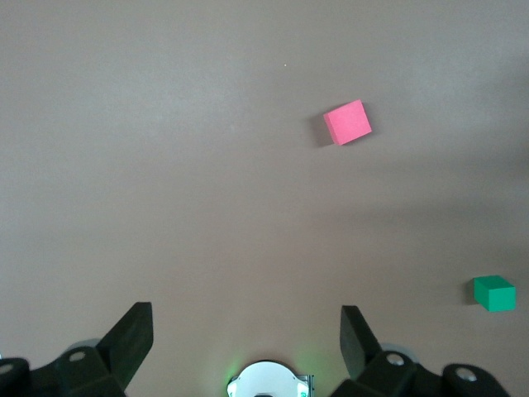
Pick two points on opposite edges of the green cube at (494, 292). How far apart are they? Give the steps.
Physical span ≈ 7.1 cm
Edges: (494, 275), (494, 311)
Apparent span = 311 − 275 = 36 px
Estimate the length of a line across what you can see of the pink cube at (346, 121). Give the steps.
Physical span ≈ 5.9 cm
Edges: (341, 107), (354, 139)
Apparent span = √((354 − 341)² + (139 − 107)²) = 35 px
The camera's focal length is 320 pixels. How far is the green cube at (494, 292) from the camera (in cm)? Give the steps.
Distance from the camera = focal length × physical span / apparent span = 320 × 7.1 / 36 = 63.1 cm
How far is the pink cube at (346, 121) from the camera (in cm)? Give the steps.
Distance from the camera = focal length × physical span / apparent span = 320 × 5.9 / 35 = 53.9 cm
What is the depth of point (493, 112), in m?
0.586
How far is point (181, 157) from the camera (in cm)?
63.7
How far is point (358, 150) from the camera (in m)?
0.616
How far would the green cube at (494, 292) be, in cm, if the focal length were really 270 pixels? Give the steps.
Distance from the camera = focal length × physical span / apparent span = 270 × 7.1 / 36 = 53.2 cm
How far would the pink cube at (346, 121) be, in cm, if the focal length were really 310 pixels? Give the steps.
Distance from the camera = focal length × physical span / apparent span = 310 × 5.9 / 35 = 52.3 cm
